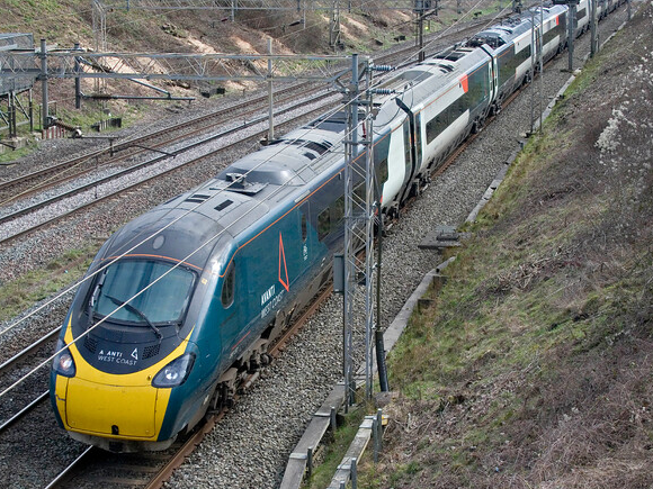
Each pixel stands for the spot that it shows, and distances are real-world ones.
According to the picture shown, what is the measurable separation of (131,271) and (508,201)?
12540 millimetres

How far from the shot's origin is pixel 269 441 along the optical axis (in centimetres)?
1213

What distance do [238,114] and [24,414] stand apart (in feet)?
78.4

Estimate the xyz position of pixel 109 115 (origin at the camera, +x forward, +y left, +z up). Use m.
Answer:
(35.14, 8.39, 5.01)

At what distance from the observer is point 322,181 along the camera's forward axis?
1530 centimetres

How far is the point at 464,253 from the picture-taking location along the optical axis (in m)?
18.4

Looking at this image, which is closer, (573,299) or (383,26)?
(573,299)

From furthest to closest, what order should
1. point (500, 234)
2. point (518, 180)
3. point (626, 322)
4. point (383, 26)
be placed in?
1. point (383, 26)
2. point (518, 180)
3. point (500, 234)
4. point (626, 322)

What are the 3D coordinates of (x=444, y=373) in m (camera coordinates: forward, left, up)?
(13.29, -1.73, -1.91)

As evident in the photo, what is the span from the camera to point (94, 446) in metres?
11.5

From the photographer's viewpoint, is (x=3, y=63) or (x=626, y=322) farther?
(x=3, y=63)

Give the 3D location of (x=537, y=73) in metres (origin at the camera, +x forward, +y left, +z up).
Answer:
(40.19, -9.41, 7.63)

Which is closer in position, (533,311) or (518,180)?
(533,311)

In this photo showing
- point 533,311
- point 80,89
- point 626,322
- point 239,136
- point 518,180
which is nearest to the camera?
point 626,322

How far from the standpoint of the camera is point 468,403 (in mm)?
11795

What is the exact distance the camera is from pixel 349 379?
1296cm

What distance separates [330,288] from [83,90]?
76.7 ft

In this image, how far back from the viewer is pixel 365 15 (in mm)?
65916

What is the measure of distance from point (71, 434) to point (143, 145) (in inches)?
783

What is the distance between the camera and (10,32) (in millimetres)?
41181

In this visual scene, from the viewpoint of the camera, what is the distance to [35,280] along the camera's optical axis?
1775cm

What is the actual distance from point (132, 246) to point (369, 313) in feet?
11.5

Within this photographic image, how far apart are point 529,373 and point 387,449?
2097 millimetres
